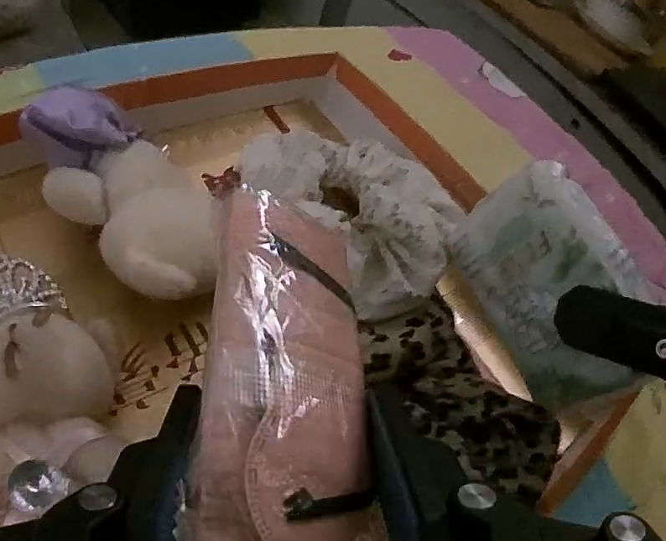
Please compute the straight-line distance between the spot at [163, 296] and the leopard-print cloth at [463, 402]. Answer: The distance from the spot at [163, 296] to the leopard-print cloth at [463, 402] is 3.8 inches.
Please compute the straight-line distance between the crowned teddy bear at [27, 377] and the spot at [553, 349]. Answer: The distance from the crowned teddy bear at [27, 377] to the spot at [553, 349] is 6.0 inches.
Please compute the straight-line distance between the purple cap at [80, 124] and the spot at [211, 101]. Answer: The distance from the purple cap at [80, 124] to the spot at [211, 101] is 3.7 inches.
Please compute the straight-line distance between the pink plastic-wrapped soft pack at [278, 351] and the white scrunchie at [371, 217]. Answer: The distance from the pink plastic-wrapped soft pack at [278, 351] to the white scrunchie at [371, 217] is 3.5 inches.
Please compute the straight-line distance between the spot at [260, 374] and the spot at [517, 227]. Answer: The distance from the spot at [260, 374] to the spot at [517, 227] is 3.8 inches.
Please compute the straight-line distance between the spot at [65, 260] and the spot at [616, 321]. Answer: The distance from the spot at [65, 260] to the spot at [616, 321] is 7.2 inches.
